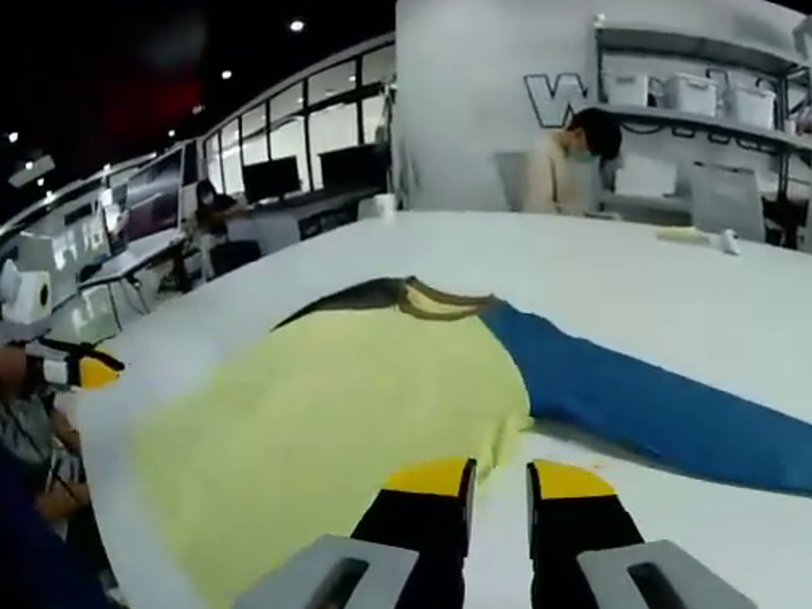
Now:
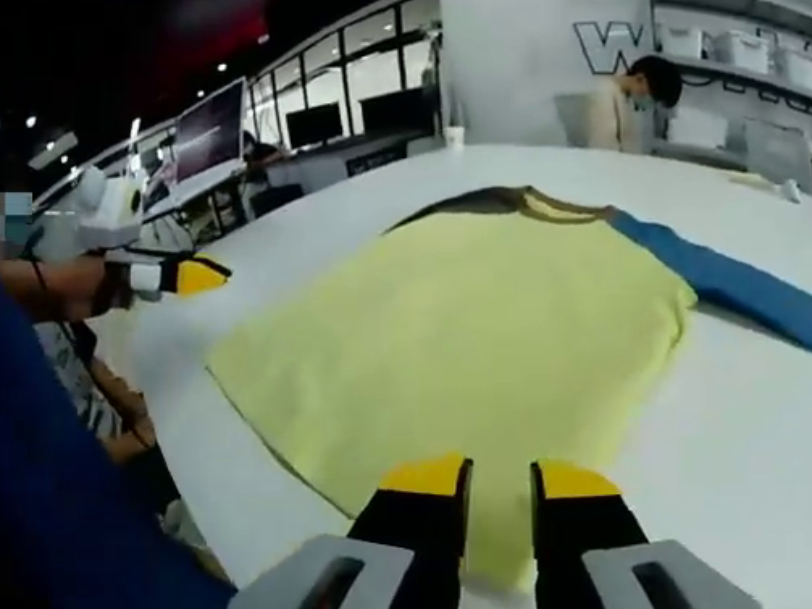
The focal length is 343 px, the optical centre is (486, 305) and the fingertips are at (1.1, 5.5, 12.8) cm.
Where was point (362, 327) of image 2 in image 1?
[225, 435]
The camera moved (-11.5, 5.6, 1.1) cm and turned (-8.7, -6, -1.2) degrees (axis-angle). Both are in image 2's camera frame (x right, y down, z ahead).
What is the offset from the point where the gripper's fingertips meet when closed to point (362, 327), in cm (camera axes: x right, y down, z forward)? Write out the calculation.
Same point in image 1: (225, 435)
Lens distortion: too large to triangulate
Depth ≈ 26.1 cm
Right of the camera ≈ -9.9 cm
Down from the camera ≈ 1.7 cm
Offset = (right, down, depth) − fingertips = (-9.9, 1.7, 26.1) − (1.1, 5.5, 12.8) = (-11.0, -3.8, 13.3) cm
Is that point where the fingertips would close? no
